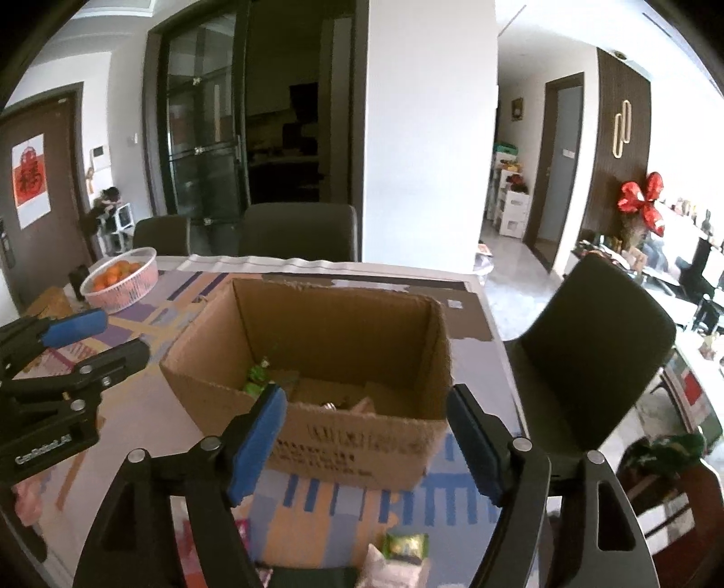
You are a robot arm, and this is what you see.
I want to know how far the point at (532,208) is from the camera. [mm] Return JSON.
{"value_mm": 2813}
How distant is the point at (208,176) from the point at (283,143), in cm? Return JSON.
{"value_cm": 185.9}
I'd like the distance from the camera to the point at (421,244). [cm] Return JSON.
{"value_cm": 139.4}
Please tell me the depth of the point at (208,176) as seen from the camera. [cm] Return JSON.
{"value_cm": 145.3}
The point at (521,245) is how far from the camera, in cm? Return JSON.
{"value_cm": 296.8}
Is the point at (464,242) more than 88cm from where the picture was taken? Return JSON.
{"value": true}
